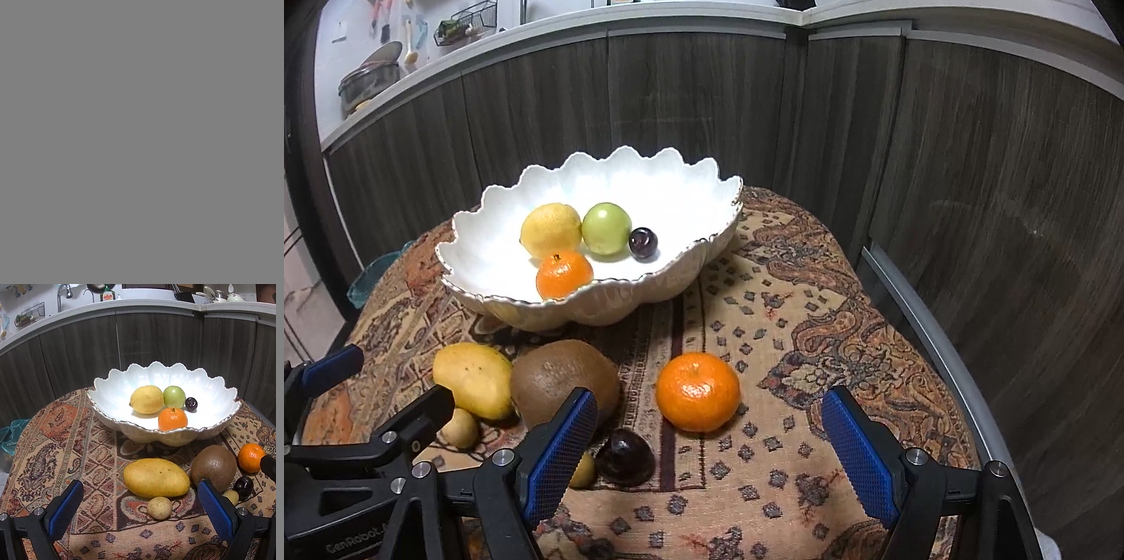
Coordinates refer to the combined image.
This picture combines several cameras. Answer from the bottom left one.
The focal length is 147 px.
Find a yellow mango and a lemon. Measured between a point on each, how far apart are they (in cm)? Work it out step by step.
Yellow mango: at (156, 477), depth ≈ 14.9 cm
Lemon: at (147, 399), depth ≈ 24.3 cm
Gap in the image plane ≈ 11.0 cm
Depth gap = 24.3 − 14.9 = 9.4 cm
Straight-line distance = √(gap in the image plane² + depth gap²) = √(11.0² + 9.4²) = 14.5 cm
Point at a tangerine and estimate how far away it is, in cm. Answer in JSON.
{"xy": [172, 419], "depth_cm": 21.3}
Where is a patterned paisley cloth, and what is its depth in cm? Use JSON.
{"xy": [71, 445], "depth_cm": 23.2}
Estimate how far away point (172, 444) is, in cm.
18.4
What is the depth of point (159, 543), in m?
0.121
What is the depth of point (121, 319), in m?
0.503
